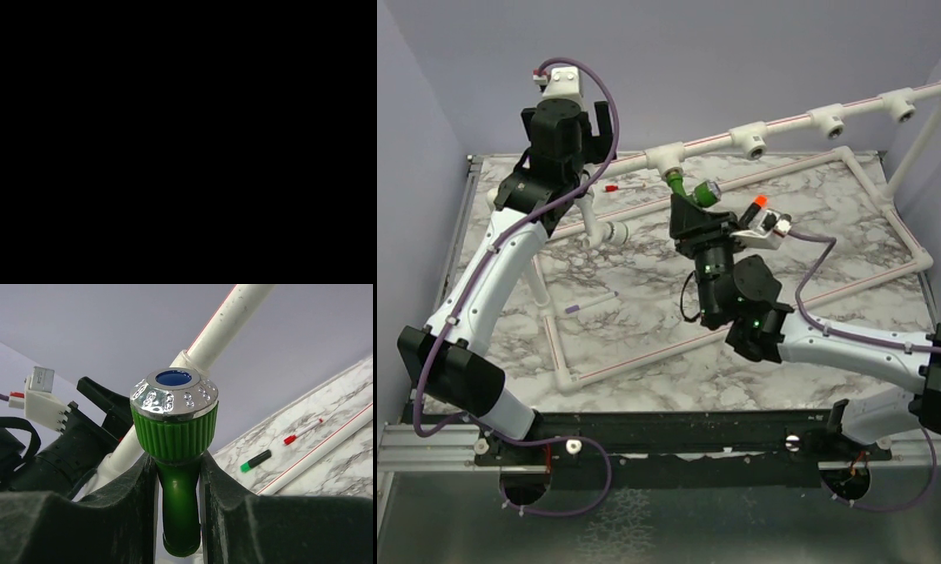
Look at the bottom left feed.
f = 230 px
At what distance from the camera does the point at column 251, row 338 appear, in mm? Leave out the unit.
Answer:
576
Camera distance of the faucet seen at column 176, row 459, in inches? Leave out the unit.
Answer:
4
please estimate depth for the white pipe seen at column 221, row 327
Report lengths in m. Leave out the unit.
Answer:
0.17
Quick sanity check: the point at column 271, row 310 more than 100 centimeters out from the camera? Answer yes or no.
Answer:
no
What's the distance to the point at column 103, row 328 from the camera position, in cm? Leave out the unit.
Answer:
63
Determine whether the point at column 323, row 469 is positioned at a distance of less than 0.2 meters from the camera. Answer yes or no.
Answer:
no
